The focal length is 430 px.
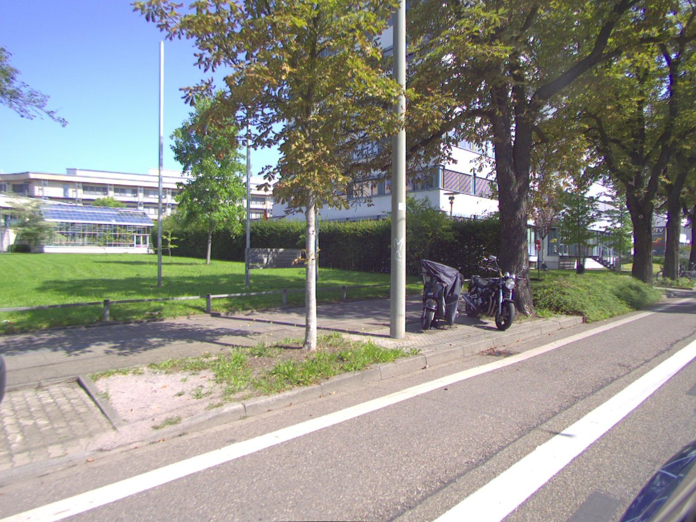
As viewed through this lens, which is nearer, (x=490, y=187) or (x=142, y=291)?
(x=142, y=291)

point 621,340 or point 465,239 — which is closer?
point 621,340

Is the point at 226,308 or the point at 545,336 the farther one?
the point at 226,308

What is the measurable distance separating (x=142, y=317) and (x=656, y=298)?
1564 centimetres

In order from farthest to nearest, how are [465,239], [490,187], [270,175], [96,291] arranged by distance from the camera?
[465,239], [490,187], [96,291], [270,175]

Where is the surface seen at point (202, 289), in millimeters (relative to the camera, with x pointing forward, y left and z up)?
(13456, 4612, -850)

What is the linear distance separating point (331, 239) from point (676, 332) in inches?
825

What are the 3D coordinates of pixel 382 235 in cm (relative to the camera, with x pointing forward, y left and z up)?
(2522, -196, 142)

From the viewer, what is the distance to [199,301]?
33.4 feet

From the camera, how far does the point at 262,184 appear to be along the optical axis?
604cm

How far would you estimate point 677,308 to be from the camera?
509 inches

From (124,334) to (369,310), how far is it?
5663 mm

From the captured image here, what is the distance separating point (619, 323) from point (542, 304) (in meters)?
1.88

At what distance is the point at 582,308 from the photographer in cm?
1113

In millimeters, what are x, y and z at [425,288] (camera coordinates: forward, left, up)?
(8730, -1541, -533)

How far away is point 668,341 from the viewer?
7.79 metres

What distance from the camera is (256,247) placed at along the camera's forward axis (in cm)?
1435

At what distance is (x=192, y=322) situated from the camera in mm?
8349

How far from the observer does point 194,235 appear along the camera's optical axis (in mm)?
42278

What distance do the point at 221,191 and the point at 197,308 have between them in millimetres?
17730

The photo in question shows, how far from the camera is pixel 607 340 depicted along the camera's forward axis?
313 inches

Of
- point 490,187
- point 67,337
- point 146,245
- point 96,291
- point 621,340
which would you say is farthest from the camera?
point 146,245

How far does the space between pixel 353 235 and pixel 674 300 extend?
52.4 ft
